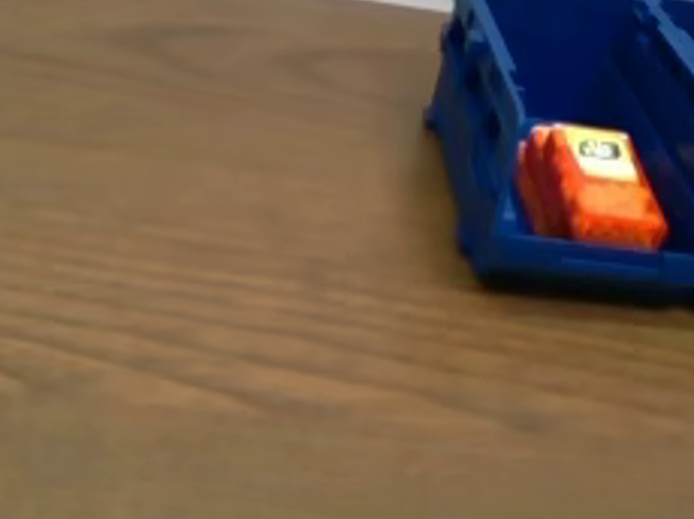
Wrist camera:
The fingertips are seventeen centimetres off the work surface.
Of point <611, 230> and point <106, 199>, point <611, 230> is higher.
